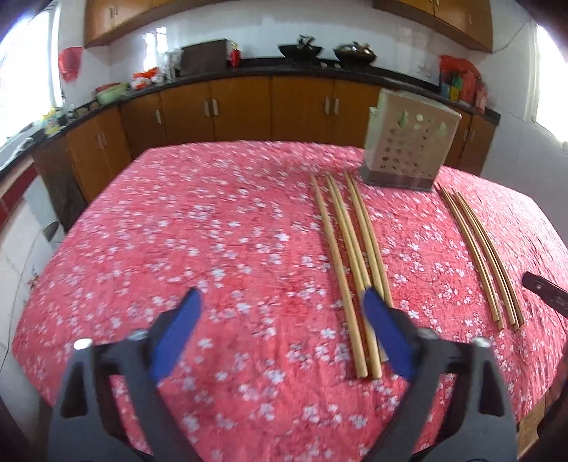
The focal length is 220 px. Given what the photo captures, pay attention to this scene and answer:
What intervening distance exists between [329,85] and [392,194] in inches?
45.95

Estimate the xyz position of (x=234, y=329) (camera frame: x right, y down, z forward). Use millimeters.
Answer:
(-38, 75, 153)

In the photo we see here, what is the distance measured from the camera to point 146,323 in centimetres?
14.8

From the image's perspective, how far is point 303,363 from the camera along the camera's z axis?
13.5 centimetres

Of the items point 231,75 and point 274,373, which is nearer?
point 274,373

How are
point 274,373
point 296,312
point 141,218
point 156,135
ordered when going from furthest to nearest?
1. point 156,135
2. point 141,218
3. point 296,312
4. point 274,373

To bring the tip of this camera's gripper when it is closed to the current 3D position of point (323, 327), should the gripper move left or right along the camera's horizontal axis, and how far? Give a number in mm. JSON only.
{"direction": "right", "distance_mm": 31}

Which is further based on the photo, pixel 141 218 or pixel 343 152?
pixel 343 152

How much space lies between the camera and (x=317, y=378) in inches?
4.98

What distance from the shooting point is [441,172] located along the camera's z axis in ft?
1.226

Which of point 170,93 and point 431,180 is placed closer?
point 431,180

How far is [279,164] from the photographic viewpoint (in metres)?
0.346

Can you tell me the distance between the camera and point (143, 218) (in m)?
0.246

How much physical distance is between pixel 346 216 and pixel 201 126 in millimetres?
1400

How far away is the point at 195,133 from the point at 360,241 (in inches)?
57.90

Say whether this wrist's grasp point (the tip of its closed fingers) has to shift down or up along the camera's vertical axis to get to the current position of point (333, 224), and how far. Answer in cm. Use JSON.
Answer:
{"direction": "up", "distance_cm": 4.3}

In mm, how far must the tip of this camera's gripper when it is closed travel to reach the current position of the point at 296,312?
47

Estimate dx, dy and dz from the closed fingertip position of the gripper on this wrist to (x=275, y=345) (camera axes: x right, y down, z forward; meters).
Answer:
(-0.006, 0.048, 0.015)

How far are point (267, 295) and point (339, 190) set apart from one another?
186 mm

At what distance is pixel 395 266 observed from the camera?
0.652ft

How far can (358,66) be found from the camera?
1.160 meters

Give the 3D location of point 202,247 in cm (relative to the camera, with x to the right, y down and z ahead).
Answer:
(-8.3, 1.6, 21.3)

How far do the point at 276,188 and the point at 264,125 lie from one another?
1.193m

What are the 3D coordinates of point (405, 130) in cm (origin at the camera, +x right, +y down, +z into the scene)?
(16.5, -13.8, 23.9)

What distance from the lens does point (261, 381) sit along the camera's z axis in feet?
0.408

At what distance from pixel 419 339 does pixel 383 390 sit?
0.302ft

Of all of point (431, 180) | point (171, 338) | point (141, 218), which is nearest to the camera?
point (171, 338)
